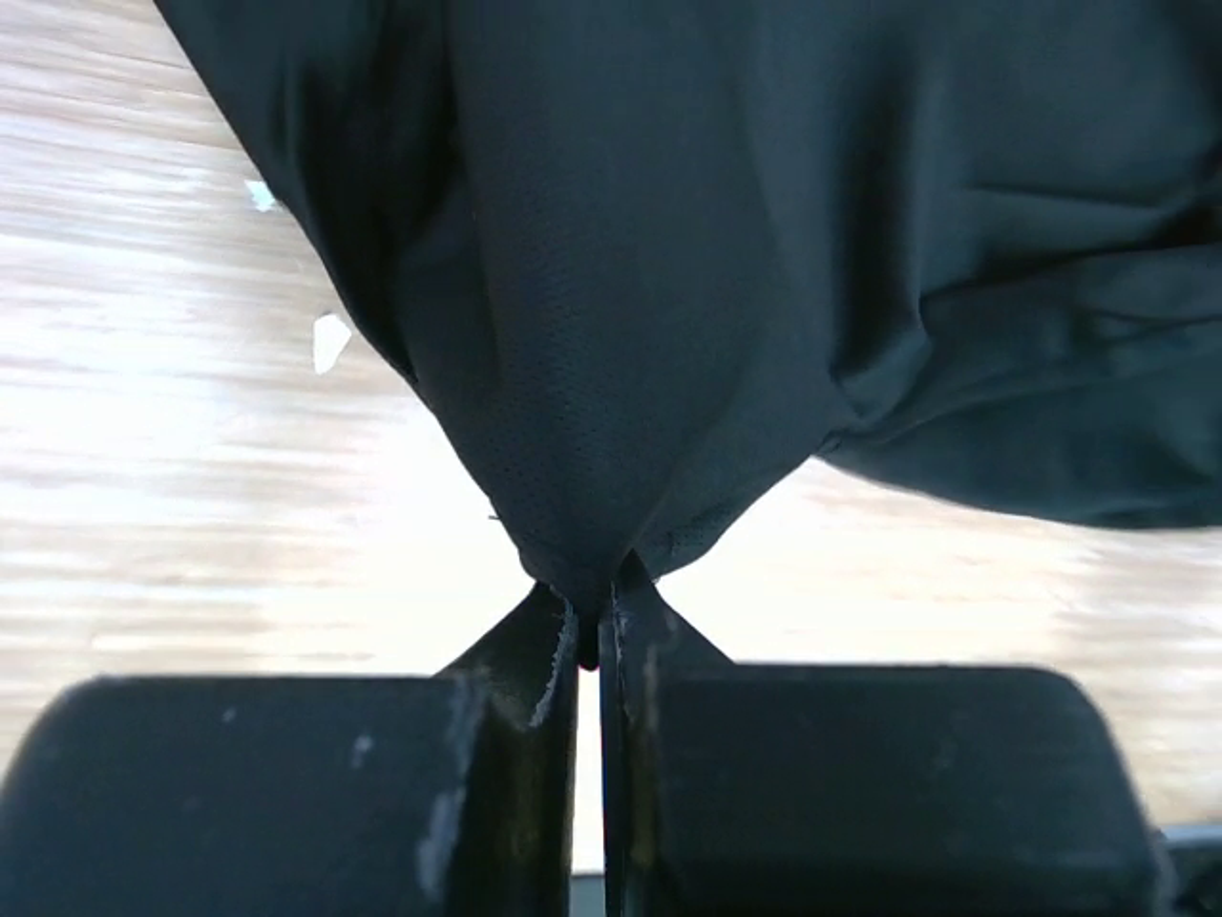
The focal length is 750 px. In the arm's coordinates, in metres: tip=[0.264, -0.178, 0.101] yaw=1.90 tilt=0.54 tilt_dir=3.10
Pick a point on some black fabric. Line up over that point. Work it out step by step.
Black fabric: pixel (676, 249)
Spot straight below the gripper: (582, 524)
Gap right in the picture ≈ 0.037 m
Gap up in the picture ≈ 0.052 m
Picture right, in the arm's axes = (cos(yaw), sin(yaw)) = (cos(1.90), sin(1.90)) = (-0.323, 0.946)
Picture up, in the arm's axes = (-sin(yaw), cos(yaw)) = (-0.946, -0.323)
Move = gap right × picture right + gap up × picture up = 0.037 × (-0.323, 0.946) + 0.052 × (-0.946, -0.323) = (-0.061, 0.018) m
Goal = tip + move = (0.264, -0.178) + (-0.061, 0.018) = (0.203, -0.160) m
Length of the move = √((-0.061)² + 0.018²) = 0.064 m
Lined up to begin with (within 0.02 m)? 0.064 ≥ 0.02, so no
